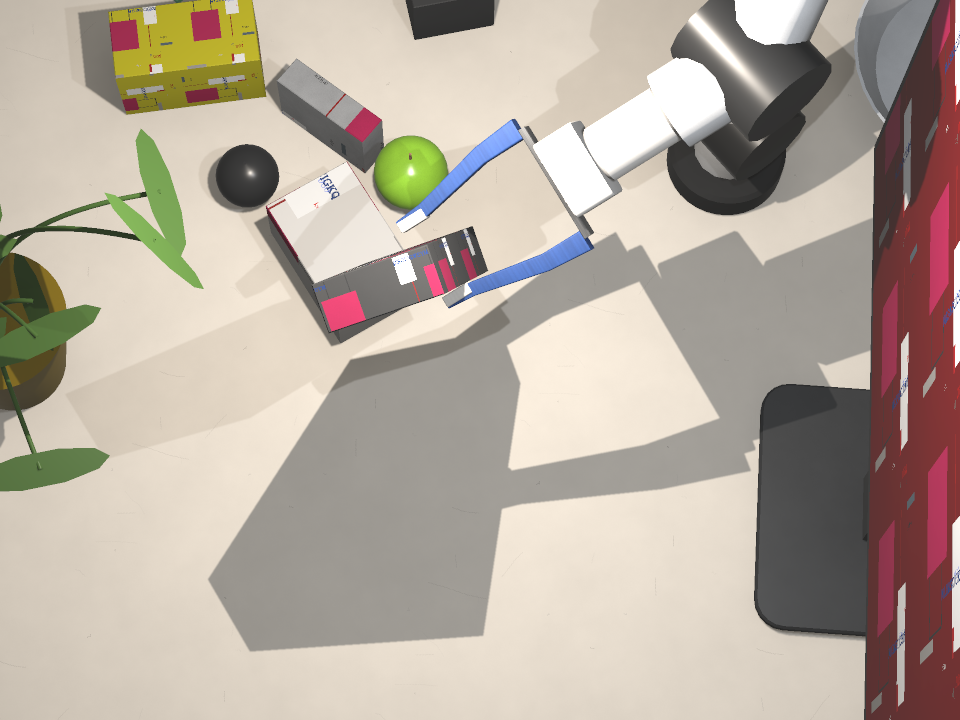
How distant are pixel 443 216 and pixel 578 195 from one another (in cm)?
40.4

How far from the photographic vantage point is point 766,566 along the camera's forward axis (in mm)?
1955

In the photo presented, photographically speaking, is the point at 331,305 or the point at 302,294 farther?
the point at 302,294

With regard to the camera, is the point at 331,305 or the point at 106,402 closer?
the point at 331,305

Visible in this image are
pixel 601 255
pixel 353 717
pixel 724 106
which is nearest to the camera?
pixel 724 106

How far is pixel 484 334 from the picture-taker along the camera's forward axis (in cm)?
203.0

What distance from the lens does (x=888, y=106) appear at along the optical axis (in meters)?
2.103

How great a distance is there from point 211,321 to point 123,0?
0.332 meters

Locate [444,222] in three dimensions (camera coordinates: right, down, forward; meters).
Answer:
(-0.032, -0.124, 2.065)

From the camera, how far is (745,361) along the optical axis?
6.644 ft

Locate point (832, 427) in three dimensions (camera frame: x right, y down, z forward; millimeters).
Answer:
(308, 59, 1996)

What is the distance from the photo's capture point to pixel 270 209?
1.998 metres

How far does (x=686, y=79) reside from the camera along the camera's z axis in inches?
64.94

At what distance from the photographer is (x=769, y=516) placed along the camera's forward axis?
77.52 inches

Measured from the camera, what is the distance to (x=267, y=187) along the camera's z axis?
202.9 centimetres

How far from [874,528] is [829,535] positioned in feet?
0.401

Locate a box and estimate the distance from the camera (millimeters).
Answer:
(331, 232), 1992 millimeters

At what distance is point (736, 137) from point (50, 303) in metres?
0.597
